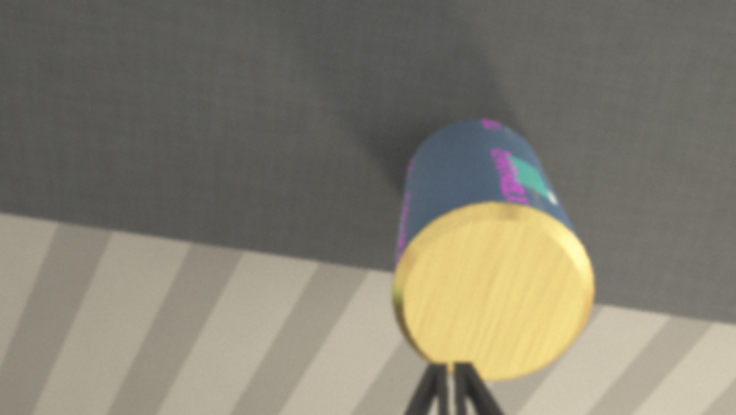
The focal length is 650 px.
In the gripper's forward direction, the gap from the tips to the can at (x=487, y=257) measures 0.075 m.
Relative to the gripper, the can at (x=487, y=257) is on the right.
